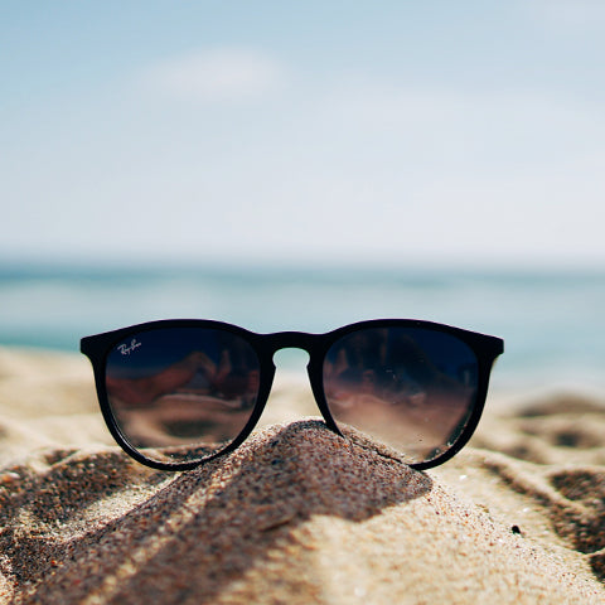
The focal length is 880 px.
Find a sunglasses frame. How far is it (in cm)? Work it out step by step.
Position in the image: (266, 372)
Edge pixels: (96, 376), (489, 368)
Apparent span = √((489 − 96)² + (376 − 368)²) = 393 px
Physical span ≈ 13.6 cm
Distance from the camera = focal length × physical span ÷ apparent span = 880 × 13.6 ÷ 393 = 30.5 cm
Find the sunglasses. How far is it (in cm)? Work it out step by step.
Position in the image: (236, 372)
Edge pixels: (96, 387), (485, 383)
Apparent span = √((485 − 96)² + (387 − 383)²) = 389 px
Physical span ≈ 13.6 cm
Distance from the camera = focal length × physical span ÷ apparent span = 880 × 13.6 ÷ 389 = 30.8 cm
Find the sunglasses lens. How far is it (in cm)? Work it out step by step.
Position in the image: (402, 388)
Edge pixels: (324, 368), (474, 405)
Apparent span = √((474 − 324)² + (405 − 368)²) = 154 px
Physical span ≈ 5.4 cm
Distance from the camera = focal length × physical span ÷ apparent span = 880 × 5.4 ÷ 154 = 30.9 cm
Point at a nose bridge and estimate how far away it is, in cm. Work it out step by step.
Position in the image: (291, 340)
Edge pixels: (269, 340), (314, 340)
Apparent span = 314 − 269 = 45 px
Physical span ≈ 1.6 cm
Distance from the camera = focal length × physical span ÷ apparent span = 880 × 1.6 ÷ 45 = 31.3 cm
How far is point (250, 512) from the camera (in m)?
0.245
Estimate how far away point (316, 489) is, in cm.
25.3
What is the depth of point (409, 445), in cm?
30.6
